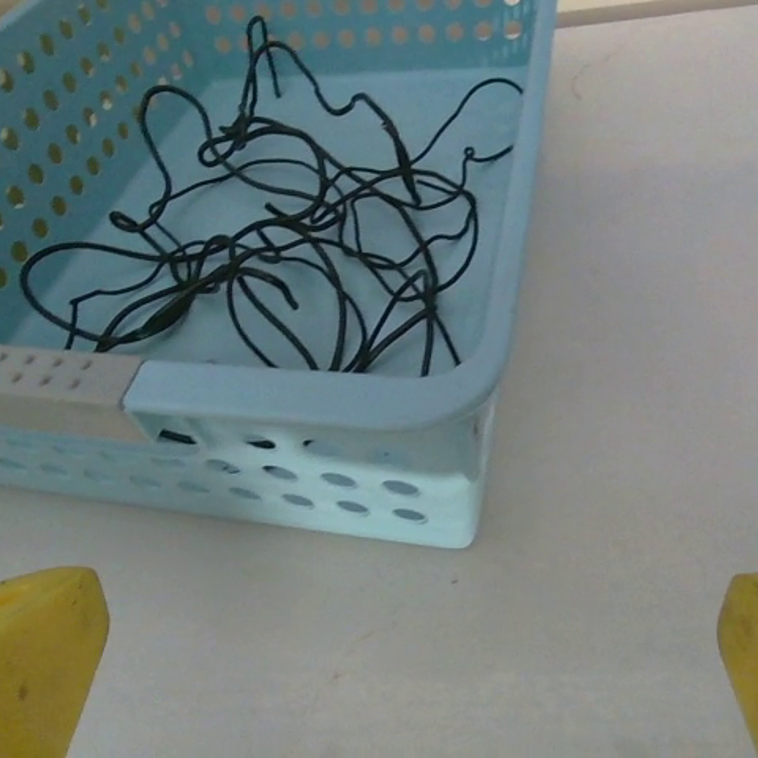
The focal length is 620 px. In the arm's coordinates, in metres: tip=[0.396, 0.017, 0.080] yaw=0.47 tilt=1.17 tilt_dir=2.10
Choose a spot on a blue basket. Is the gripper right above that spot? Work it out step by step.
Blue basket: pixel (375, 398)
Spot straight below the gripper: (446, 705)
Offset right in the image ~ -0.004 m
Offset up in the image ~ 0.028 m
Image right, in the arm's axes = (cos(yaw), sin(yaw)) = (cos(0.47), sin(0.47)) = (0.892, 0.453)
Image up, in the arm's axes = (-sin(yaw), cos(yaw)) = (-0.453, 0.892)
Move = offset right * image right + offset up * image up = -0.004 * (0.892, 0.453) + 0.028 * (-0.453, 0.892) = (-0.016, 0.023) m
Target = tip + move = (0.396, 0.017) + (-0.016, 0.023) = (0.380, 0.040) m
Length of the move = sqrt((-0.016)**2 + 0.023**2) = 0.028 m
Lined up (within 0.02 m)? 0.028 >= 0.02, so no
